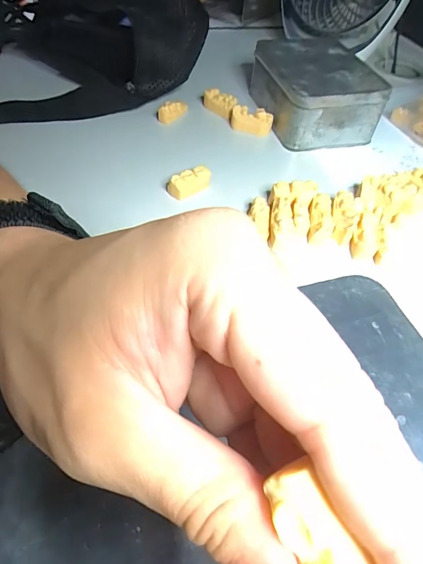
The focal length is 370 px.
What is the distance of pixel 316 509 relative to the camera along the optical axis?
0.07 m

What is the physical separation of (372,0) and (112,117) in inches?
12.50

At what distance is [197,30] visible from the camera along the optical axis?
0.38 metres

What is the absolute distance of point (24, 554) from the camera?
0.478ft

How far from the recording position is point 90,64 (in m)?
0.37

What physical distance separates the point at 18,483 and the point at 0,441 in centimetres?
2.7

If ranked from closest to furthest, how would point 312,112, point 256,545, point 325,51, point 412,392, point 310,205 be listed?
point 256,545, point 412,392, point 310,205, point 312,112, point 325,51

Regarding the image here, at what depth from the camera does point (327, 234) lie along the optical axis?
0.879 feet

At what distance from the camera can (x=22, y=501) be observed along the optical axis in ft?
0.51

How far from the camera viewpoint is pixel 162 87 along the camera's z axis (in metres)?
0.36

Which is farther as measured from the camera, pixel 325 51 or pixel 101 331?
pixel 325 51

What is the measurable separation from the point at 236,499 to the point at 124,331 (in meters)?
0.04

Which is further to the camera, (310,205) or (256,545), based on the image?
(310,205)

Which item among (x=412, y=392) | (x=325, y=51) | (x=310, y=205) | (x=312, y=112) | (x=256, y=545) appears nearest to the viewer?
(x=256, y=545)

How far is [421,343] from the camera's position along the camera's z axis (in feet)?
0.72

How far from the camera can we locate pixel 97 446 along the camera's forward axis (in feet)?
0.26

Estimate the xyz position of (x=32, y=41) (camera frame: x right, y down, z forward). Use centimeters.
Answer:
(-19.7, -26.4, 40.5)

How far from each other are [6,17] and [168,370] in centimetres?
46.7

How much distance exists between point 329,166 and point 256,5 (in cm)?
32.5

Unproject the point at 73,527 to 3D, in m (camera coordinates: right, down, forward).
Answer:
(-0.057, 0.102, 0.153)

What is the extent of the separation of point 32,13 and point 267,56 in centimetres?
24.8

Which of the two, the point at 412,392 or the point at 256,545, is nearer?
the point at 256,545

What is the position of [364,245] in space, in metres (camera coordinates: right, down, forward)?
(0.108, -0.026, 0.260)
